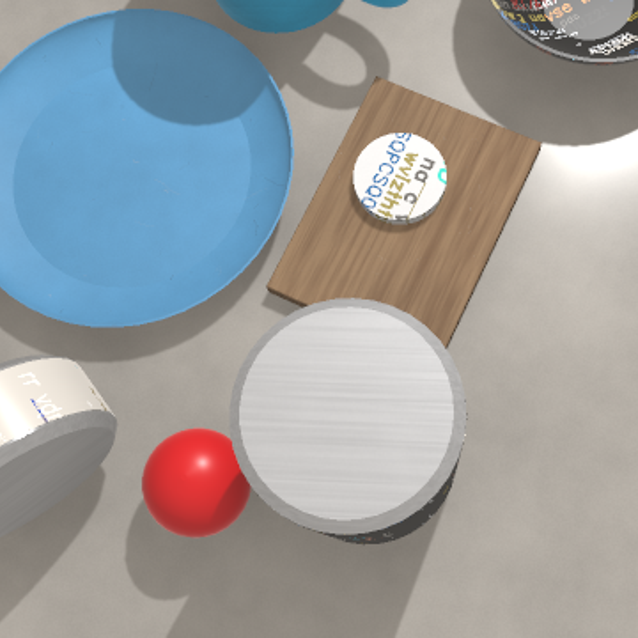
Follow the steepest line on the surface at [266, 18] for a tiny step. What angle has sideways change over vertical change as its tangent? about 6 degrees
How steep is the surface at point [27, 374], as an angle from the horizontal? about 47 degrees
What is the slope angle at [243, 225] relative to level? about 20 degrees
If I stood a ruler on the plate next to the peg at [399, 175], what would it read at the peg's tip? about 0.6cm
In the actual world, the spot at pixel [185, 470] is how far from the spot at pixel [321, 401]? about 9.0cm
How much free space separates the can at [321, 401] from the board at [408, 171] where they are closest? about 0.8cm
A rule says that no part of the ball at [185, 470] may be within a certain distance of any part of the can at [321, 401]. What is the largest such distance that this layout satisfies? about 1.0cm
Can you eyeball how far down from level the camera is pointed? about 74 degrees
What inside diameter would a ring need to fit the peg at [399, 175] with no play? about 4.0cm
